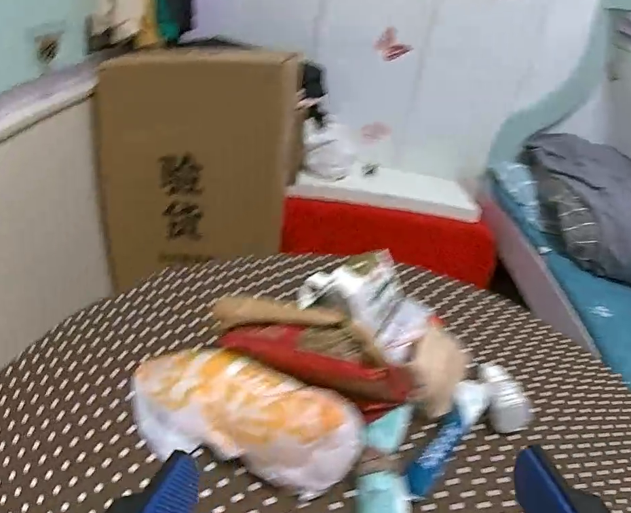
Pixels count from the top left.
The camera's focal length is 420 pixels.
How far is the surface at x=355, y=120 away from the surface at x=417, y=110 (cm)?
About 24.0 cm.

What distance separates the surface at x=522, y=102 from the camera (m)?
About 1.452 m.

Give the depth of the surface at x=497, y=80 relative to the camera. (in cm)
About 141.9 cm.

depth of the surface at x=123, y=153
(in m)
About 0.891 m.

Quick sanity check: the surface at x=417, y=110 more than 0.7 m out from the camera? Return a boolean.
True

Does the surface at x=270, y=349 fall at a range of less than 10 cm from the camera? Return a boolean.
False

